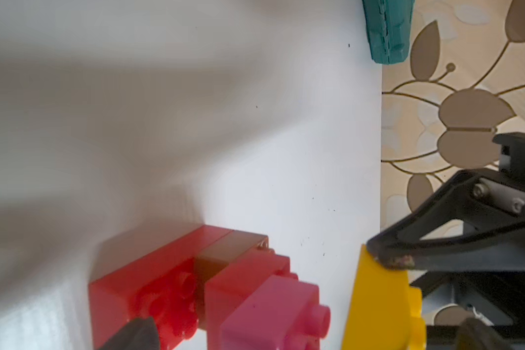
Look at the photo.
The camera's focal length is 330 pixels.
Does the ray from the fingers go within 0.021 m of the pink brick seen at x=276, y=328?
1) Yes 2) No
1
